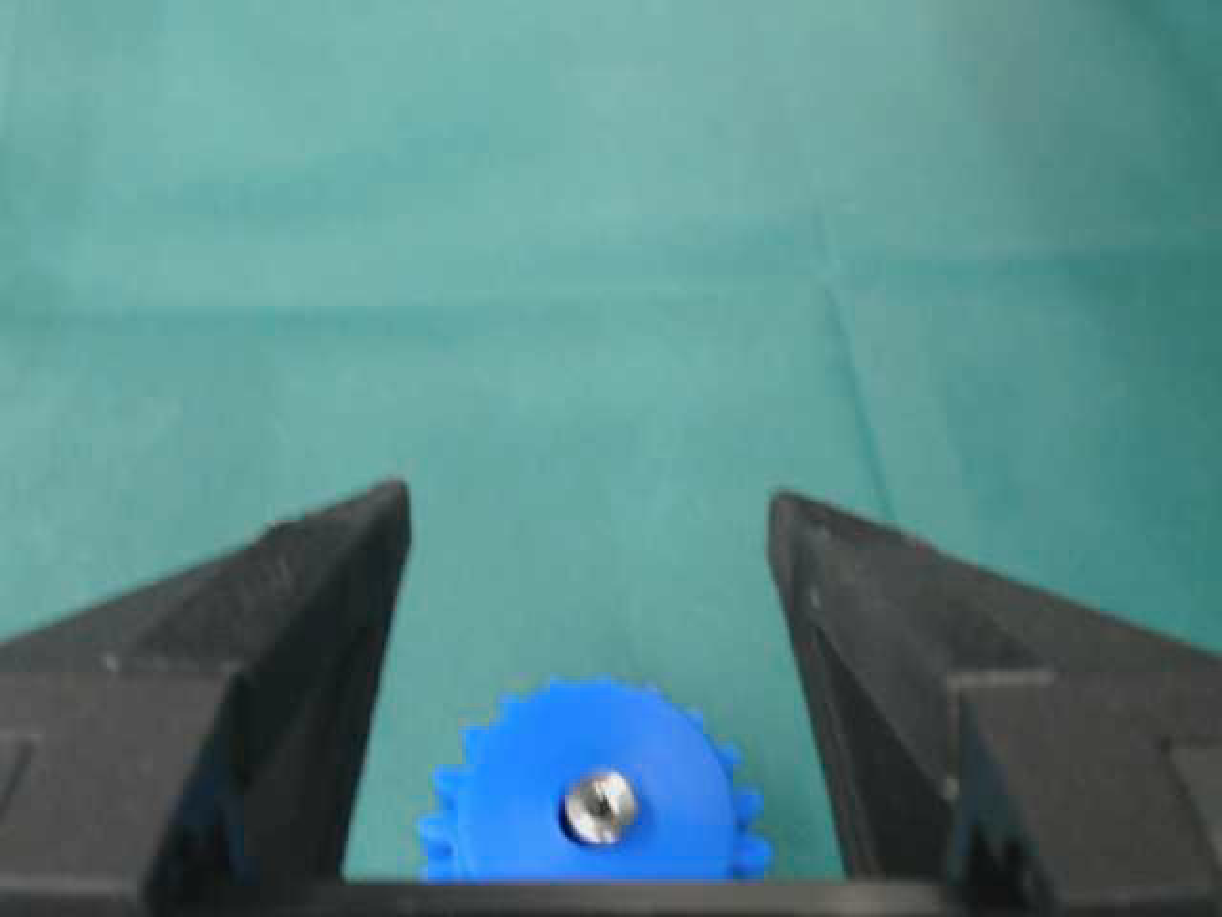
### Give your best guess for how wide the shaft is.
1.3 cm

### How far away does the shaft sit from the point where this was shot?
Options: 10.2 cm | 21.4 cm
21.4 cm

